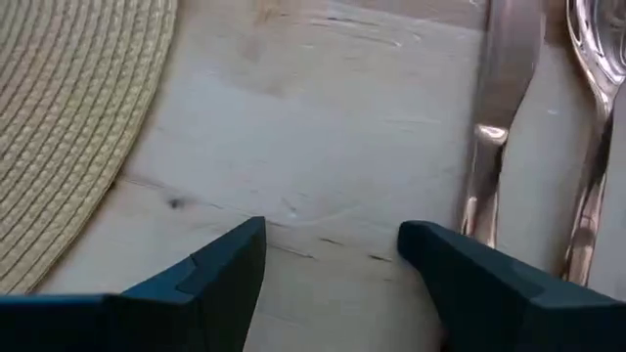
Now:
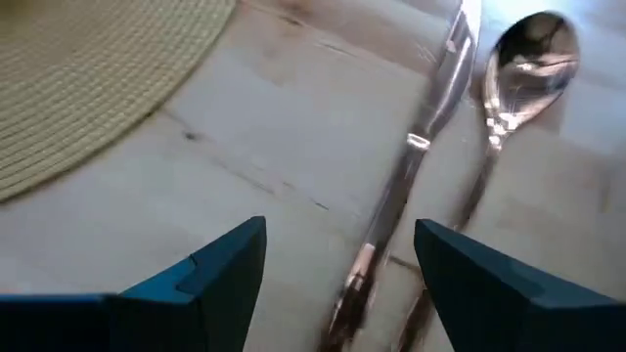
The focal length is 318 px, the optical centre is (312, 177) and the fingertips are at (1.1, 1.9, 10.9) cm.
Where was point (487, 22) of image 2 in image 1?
out of view
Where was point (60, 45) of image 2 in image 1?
out of view
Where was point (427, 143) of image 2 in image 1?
[503, 131]
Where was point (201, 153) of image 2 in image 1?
[196, 222]
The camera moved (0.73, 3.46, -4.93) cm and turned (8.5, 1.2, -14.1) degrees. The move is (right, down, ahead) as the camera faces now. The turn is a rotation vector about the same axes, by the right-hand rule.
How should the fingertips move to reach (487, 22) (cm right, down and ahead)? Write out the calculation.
Same point in image 1: out of view, so can't triangulate
Depth by eye ≈ 19.1 cm
Right of the camera = (x - centre x) × depth / focal length = (487 - 312) × 19.1 / 318 = 10.5 cm
Down from the camera = (y - centre y) × depth / focal length = (22 - 177) × 19.1 / 318 = -9.3 cm
Offset = (right, down, depth) - fingertips = (10.5, -9.3, 19.1) - (1.1, 1.9, 10.9) = (9.4, -11.2, 8.2) cm
Is that point where the fingertips would close? no
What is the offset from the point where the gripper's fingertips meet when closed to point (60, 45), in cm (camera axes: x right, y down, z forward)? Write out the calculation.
Same point in image 1: out of view, so can't triangulate
Depth by eye ≈ 17.4 cm
Right of the camera ≈ -14.0 cm
Down from the camera ≈ -7.3 cm
Offset = (right, down, depth) - fingertips = (-14.0, -7.3, 17.4) - (1.1, 1.9, 10.9) = (-15.1, -9.2, 6.5) cm
Is that point where the fingertips would close? no
